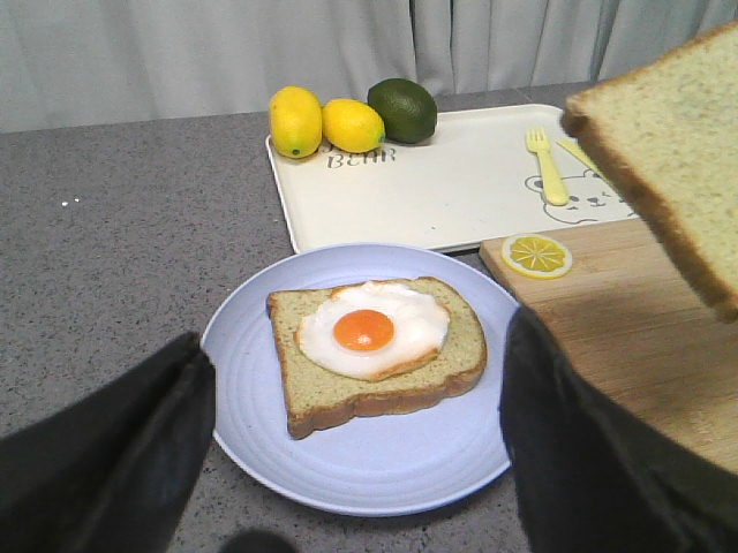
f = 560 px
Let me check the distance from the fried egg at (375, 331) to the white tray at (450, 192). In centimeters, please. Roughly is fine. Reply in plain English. The actual distance between the fried egg at (375, 331) and the white tray at (450, 192) is close to 25 cm.
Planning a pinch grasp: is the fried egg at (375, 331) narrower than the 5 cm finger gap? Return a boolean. False
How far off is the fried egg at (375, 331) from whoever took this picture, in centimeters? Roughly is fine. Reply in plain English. Seen from the camera, the fried egg at (375, 331) lies at a depth of 37 cm.
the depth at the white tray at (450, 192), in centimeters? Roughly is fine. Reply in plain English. Measured from the camera, the white tray at (450, 192) is 58 cm away.
